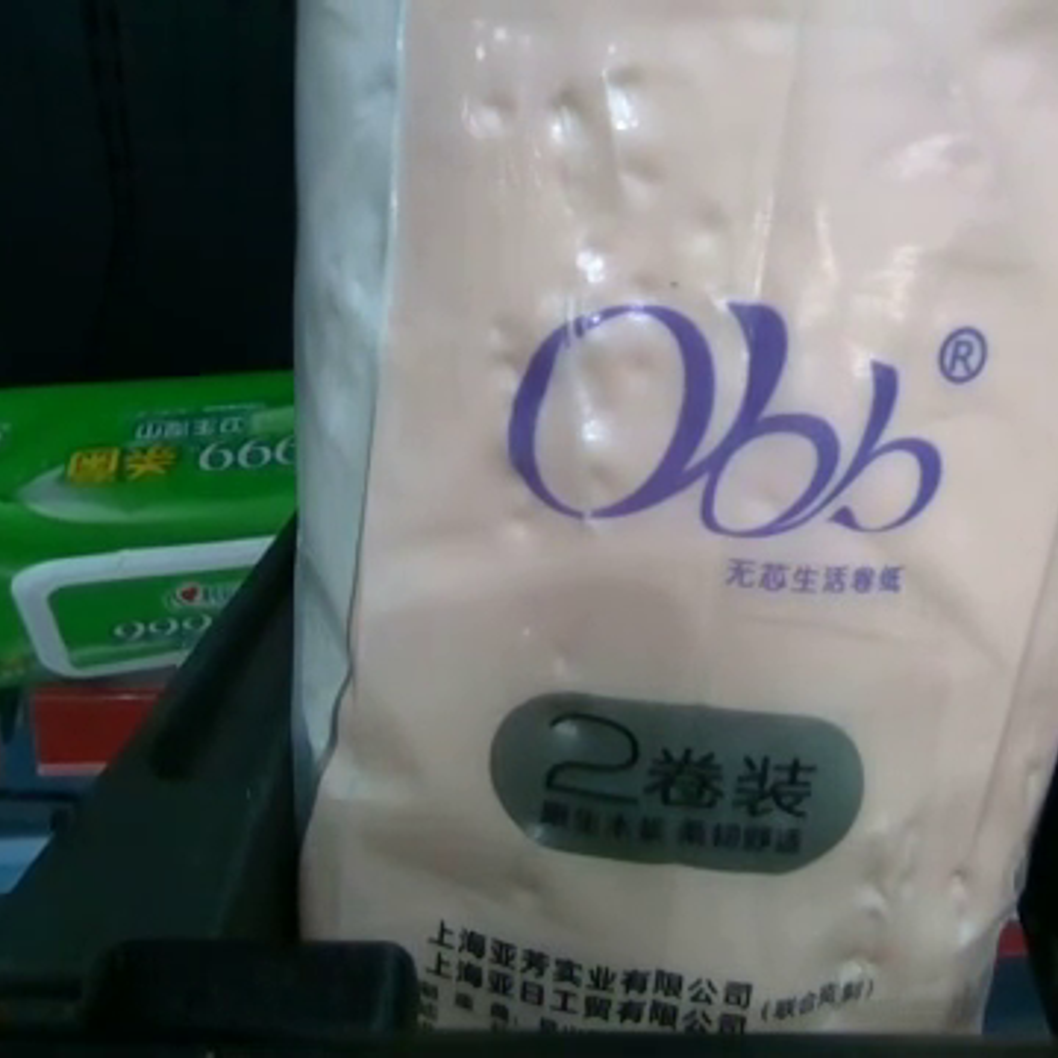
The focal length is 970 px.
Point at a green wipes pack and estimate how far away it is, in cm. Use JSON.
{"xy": [69, 509], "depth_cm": 29.3}
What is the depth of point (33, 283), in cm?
54.3
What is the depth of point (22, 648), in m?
0.325
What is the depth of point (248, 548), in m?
0.320
